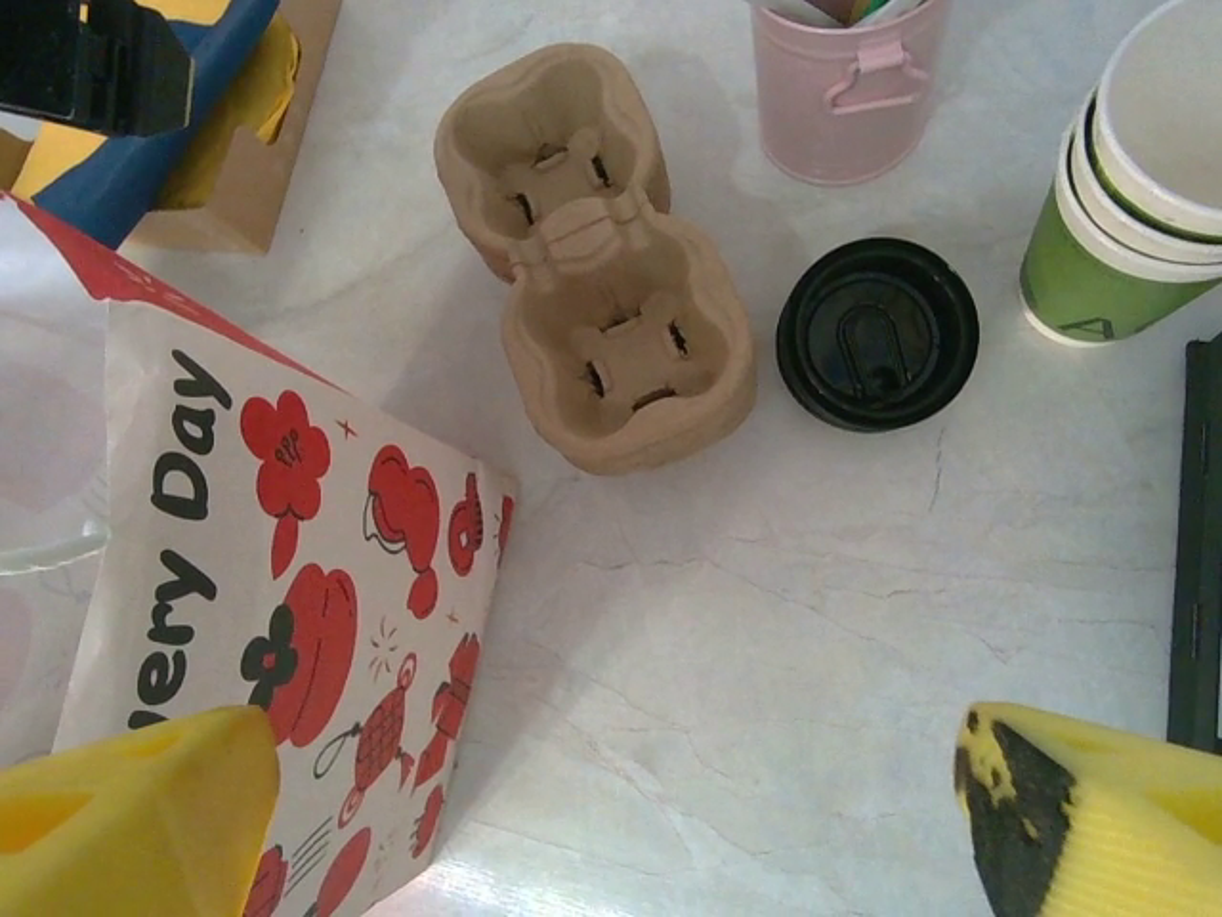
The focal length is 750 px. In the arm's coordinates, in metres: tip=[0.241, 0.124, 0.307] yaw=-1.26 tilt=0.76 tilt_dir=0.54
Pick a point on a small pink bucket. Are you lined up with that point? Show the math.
Small pink bucket: at (846, 94)
Where the gripper would land if it went straight down: (738, 689)
Gap right in the picture ≈ 0.070 m
Gap up in the picture ≈ 0.265 m
Picture right, in the arm's axes = (cos(yaw), sin(yaw)) = (cos(-1.26), sin(-1.26)) = (0.306, -0.952)
Picture up, in the arm's axes = (-sin(yaw), cos(yaw)) = (0.952, 0.306)
Move = gap right * picture right + gap up * picture up = 0.070 * (0.306, -0.952) + 0.265 * (0.952, 0.306) = (0.274, 0.014) m
Target = tip + move = (0.241, 0.124) + (0.274, 0.014) = (0.515, 0.138) m
Length of the move = sqrt(0.274^2 + 0.014^2) = 0.274 m
Lined up (within 0.02 m)? 0.274 >= 0.02, so no
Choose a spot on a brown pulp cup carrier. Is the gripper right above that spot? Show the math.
Brown pulp cup carrier: at (625, 333)
Where the gripper would land if it went straight down: (738, 689)
Gap right in the picture ≈ -0.044 m
Gap up in the picture ≈ 0.174 m
Picture right, in the arm's axes = (cos(yaw), sin(yaw)) = (cos(-1.26), sin(-1.26)) = (0.306, -0.952)
Picture up, in the arm's axes = (-sin(yaw), cos(yaw)) = (0.952, 0.306)
Move = gap right * picture right + gap up * picture up = -0.044 * (0.306, -0.952) + 0.174 * (0.952, 0.306) = (0.152, 0.095) m
Target = tip + move = (0.241, 0.124) + (0.152, 0.095) = (0.393, 0.219) m
Length of the move = sqrt(0.152^2 + 0.095^2) = 0.179 m
Lined up (within 0.02 m)? 0.179 >= 0.02, so no
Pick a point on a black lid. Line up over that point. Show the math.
Black lid: at (881, 329)
Where the gripper would land if it went straight down: (738, 689)
Gap right in the picture ≈ 0.081 m
Gap up in the picture ≈ 0.169 m
Picture right, in the arm's axes = (cos(yaw), sin(yaw)) = (cos(-1.26), sin(-1.26)) = (0.306, -0.952)
Picture up, in the arm's axes = (-sin(yaw), cos(yaw)) = (0.952, 0.306)
Move = gap right * picture right + gap up * picture up = 0.081 * (0.306, -0.952) + 0.169 * (0.952, 0.306) = (0.186, -0.025) m
Target = tip + move = (0.241, 0.124) + (0.186, -0.025) = (0.427, 0.099) m
Length of the move = sqrt(0.186^2 + (-0.025)^2) = 0.188 m
Lined up before moving (within 0.02 m)? 0.188 >= 0.02, so no
